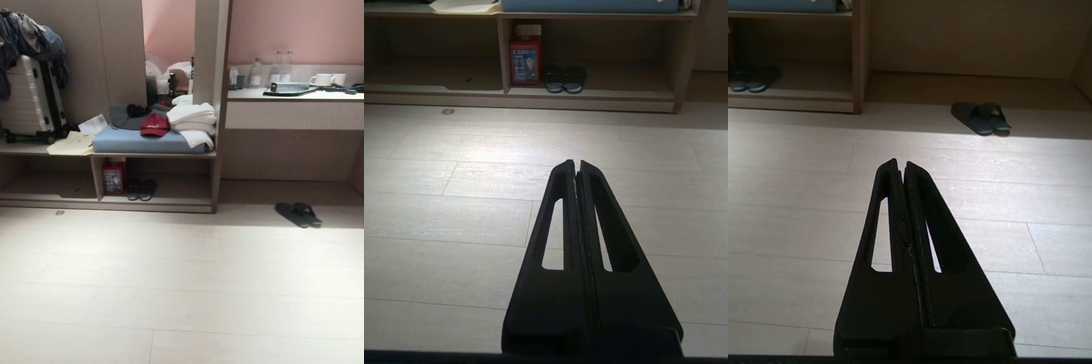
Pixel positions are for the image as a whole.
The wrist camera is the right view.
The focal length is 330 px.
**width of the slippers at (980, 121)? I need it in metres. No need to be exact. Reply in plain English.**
roughly 0.2 metres

